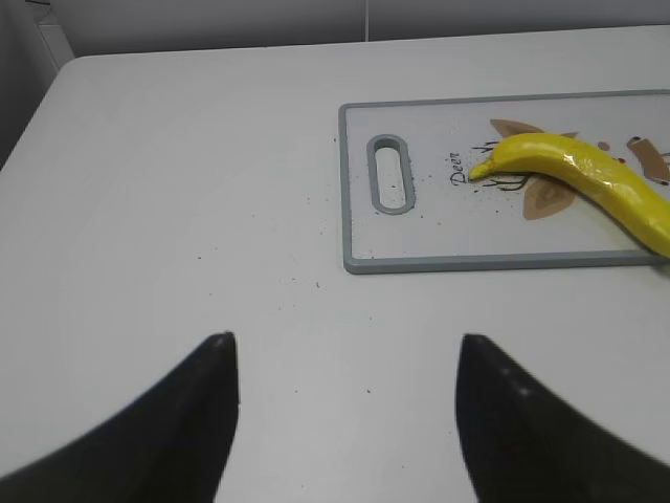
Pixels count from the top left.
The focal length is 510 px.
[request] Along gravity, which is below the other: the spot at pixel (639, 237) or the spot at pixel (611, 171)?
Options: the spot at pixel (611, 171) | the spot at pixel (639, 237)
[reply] the spot at pixel (639, 237)
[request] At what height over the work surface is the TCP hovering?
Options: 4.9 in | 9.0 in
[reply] 9.0 in
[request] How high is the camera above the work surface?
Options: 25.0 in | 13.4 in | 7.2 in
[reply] 13.4 in
